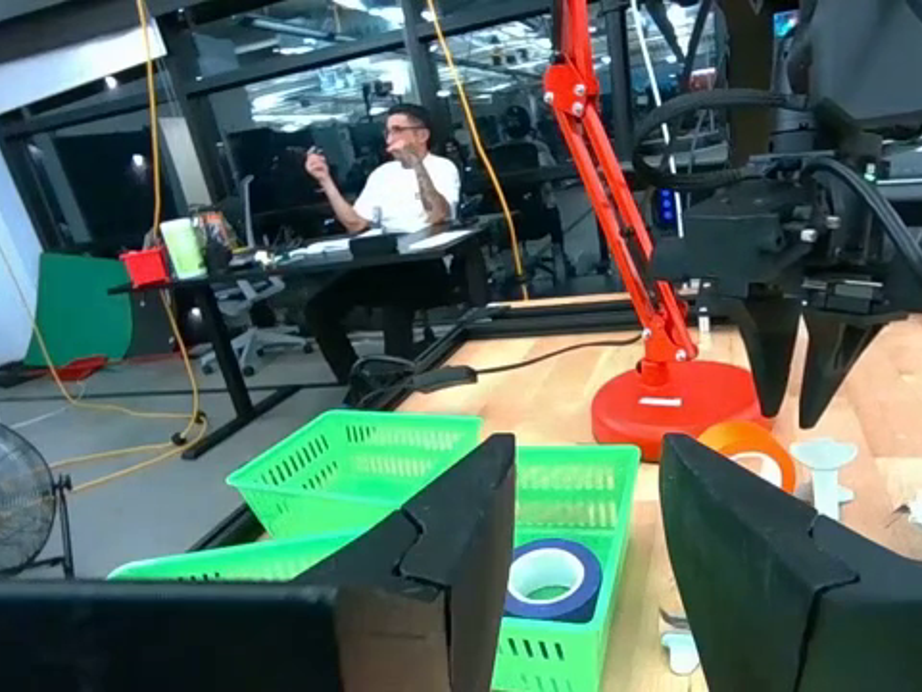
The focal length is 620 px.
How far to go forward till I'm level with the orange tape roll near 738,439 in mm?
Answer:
242
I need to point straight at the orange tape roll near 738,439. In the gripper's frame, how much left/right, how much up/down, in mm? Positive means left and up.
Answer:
[-117, -124]
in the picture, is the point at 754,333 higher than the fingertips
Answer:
yes
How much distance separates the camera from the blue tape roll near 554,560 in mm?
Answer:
354
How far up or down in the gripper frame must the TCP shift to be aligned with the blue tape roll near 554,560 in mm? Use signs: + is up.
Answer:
-177
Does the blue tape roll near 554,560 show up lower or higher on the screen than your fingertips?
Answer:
lower
